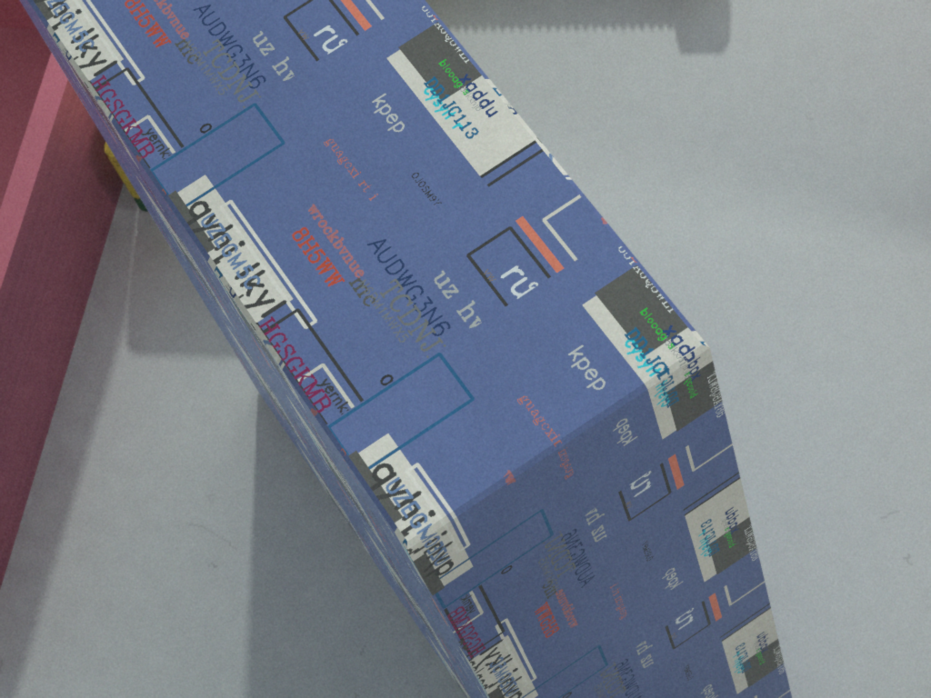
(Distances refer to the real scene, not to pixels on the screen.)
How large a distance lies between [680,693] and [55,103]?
0.247 metres

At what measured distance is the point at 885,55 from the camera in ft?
2.089

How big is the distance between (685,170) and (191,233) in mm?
253

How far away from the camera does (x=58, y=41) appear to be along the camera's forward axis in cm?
42.9

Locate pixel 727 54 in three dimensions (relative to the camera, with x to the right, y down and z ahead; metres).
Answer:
(0.071, -0.080, 0.647)

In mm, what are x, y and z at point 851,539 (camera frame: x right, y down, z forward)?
(93, 46, 575)

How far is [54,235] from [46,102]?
0.114 ft

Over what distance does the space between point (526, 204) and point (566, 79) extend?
0.266 metres

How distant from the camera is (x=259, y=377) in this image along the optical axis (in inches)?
21.16

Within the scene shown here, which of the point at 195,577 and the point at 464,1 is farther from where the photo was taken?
the point at 464,1

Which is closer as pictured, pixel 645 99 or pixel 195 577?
pixel 195 577

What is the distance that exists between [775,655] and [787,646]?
75 mm

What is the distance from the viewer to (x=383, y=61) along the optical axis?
41.2cm

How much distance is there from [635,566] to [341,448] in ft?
0.224

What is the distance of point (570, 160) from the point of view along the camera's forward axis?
0.641m

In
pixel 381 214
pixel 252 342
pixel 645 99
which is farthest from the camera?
pixel 645 99

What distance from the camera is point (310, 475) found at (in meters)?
0.612

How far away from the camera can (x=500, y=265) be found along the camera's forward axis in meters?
0.389

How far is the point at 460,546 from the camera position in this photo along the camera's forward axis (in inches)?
14.89

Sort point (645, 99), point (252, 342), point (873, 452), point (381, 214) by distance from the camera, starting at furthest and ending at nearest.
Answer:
1. point (645, 99)
2. point (873, 452)
3. point (252, 342)
4. point (381, 214)

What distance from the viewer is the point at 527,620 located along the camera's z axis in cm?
41.2

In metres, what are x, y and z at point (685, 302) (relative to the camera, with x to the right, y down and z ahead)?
(0.056, -0.012, 0.614)
